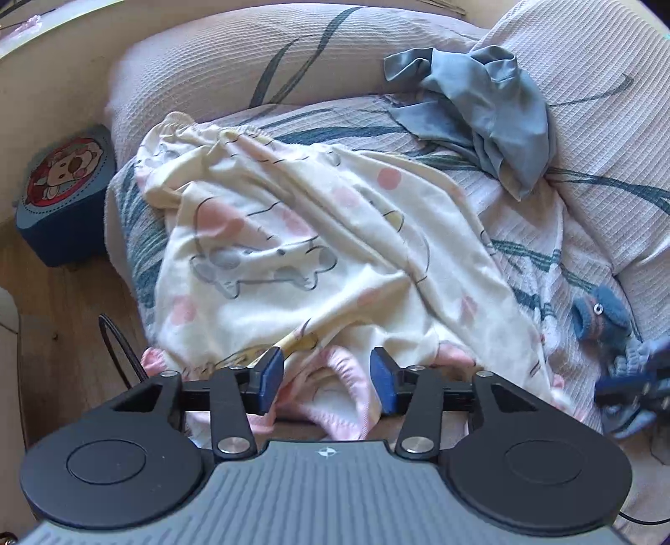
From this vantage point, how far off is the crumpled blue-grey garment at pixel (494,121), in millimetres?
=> About 344 mm
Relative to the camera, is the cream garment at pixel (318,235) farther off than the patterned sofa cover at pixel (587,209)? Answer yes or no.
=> No
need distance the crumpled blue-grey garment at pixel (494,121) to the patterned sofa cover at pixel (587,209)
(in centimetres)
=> About 20.3 cm
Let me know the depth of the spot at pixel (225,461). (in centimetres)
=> About 5.8 cm
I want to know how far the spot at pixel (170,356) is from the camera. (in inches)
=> About 7.6 in
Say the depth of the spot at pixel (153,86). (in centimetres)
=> About 31.0 cm
